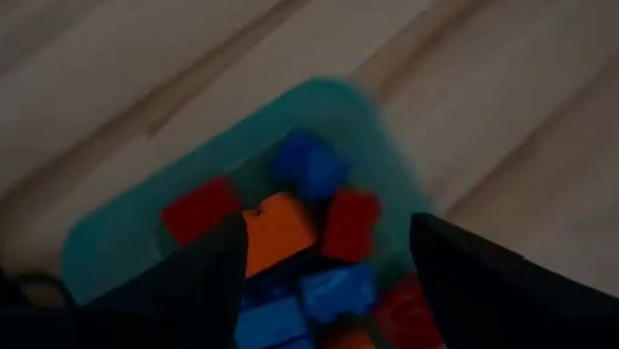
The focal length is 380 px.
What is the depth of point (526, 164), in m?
0.212
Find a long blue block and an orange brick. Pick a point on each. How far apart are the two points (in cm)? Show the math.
Long blue block: at (271, 324), depth ≈ 16.7 cm
Orange brick: at (280, 228), depth ≈ 14.9 cm
Difference in the image plane ≈ 4.6 cm
Depth difference = 16.7 - 14.9 = 1.8 cm
Total distance = √(difference in the image plane² + depth difference²) = √(4.6² + 1.8²) = 4.9 cm
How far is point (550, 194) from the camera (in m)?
0.213
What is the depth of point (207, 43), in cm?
20.1
